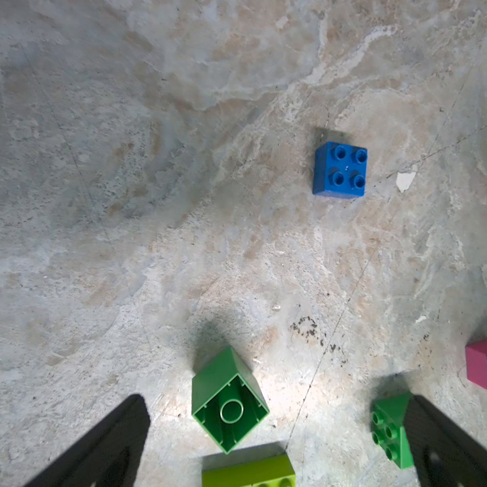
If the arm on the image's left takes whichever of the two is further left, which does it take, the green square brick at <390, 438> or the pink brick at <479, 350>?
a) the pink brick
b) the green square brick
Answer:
b) the green square brick
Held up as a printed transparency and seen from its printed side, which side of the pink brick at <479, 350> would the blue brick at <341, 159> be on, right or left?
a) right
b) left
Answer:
b) left
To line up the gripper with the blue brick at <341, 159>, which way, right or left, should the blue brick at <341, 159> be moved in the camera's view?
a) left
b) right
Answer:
a) left
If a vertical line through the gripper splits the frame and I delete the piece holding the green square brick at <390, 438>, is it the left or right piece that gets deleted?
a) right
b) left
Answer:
a) right
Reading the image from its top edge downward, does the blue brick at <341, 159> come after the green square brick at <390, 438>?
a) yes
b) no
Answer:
b) no
